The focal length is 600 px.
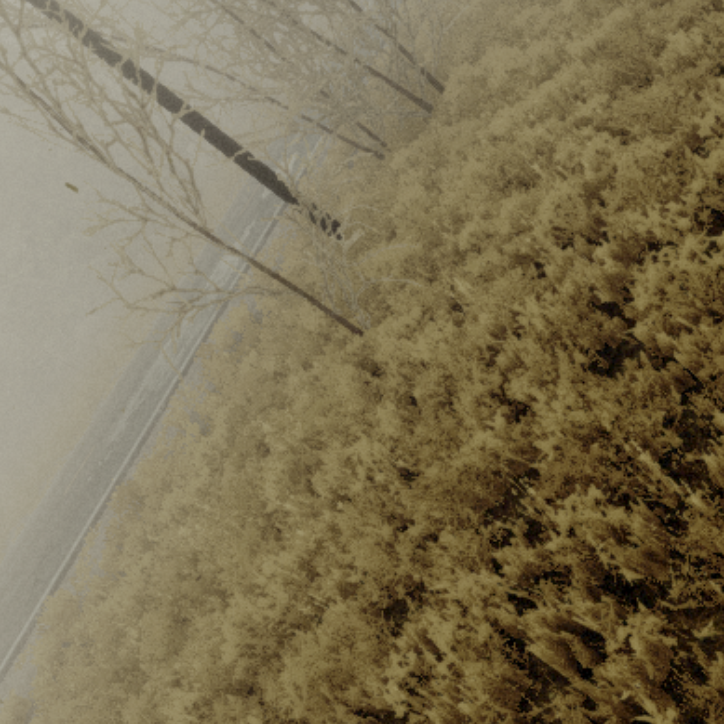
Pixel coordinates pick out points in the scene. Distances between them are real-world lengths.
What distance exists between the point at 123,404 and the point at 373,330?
467 inches

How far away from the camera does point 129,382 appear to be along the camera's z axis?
18018 millimetres

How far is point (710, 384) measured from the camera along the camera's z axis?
4.54 m

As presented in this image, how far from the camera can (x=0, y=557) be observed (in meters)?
19.6

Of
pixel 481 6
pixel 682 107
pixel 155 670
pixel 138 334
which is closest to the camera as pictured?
pixel 682 107

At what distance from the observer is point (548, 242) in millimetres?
6278

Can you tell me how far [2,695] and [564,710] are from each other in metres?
12.3

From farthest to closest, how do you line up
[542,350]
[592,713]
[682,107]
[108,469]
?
1. [108,469]
2. [682,107]
3. [542,350]
4. [592,713]

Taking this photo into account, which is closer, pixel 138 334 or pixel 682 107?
pixel 682 107

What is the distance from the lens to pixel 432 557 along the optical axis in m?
5.08

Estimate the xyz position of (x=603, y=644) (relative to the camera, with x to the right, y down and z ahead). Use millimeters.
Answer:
(1423, 1670, 4109)

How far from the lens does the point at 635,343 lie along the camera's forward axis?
5188 millimetres

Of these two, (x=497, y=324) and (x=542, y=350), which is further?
(x=497, y=324)

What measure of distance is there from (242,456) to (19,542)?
1303cm

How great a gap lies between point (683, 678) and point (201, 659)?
5079mm

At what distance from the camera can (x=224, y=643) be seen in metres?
6.75

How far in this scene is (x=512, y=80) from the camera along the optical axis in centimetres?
848

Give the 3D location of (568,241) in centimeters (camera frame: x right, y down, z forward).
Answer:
(208, -129, 634)

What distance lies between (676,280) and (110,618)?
920 centimetres

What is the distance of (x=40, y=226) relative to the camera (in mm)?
30398

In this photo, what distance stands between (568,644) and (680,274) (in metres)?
2.65

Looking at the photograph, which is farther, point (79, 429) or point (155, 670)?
point (79, 429)
